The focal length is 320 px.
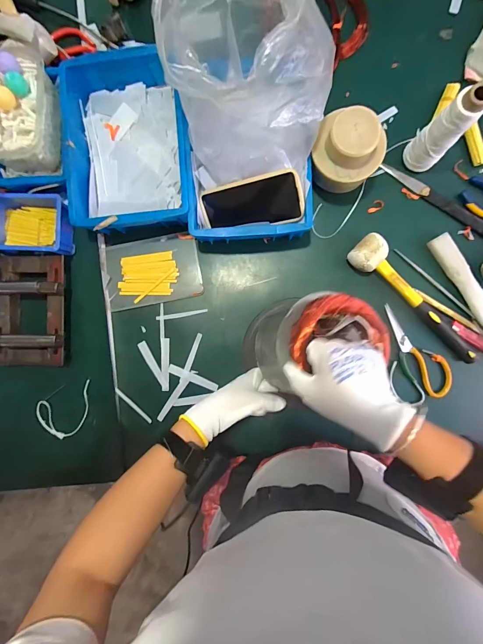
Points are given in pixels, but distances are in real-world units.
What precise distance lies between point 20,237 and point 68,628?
24.63 inches

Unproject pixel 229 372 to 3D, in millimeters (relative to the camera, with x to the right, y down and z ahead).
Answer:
(-22, 93, 598)

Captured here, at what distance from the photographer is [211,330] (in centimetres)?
60.3

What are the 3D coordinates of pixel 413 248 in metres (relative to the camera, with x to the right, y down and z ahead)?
(0.315, -0.135, 0.590)

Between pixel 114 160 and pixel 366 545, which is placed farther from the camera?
pixel 114 160

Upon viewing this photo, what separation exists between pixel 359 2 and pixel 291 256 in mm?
456

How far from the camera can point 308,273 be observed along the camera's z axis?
0.578 m

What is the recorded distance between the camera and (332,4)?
1.871ft

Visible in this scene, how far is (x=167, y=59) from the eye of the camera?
0.391 m

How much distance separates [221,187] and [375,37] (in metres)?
0.409

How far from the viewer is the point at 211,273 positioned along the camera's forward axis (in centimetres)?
60.2

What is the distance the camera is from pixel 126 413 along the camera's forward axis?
60.9 cm

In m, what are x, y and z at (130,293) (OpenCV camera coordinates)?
(-0.209, -0.053, 0.605)

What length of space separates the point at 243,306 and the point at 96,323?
28.0 centimetres

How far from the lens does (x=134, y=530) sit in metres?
0.346

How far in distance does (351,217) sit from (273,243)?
0.495ft

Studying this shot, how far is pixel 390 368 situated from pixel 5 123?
0.762 meters

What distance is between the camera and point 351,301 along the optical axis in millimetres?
420

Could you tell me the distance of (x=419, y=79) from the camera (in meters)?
0.577

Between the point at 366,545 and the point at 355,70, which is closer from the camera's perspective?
the point at 366,545

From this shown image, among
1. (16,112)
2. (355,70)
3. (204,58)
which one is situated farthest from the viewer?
(355,70)

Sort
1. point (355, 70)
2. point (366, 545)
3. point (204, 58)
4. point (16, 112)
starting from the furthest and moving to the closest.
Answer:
point (355, 70) → point (16, 112) → point (204, 58) → point (366, 545)
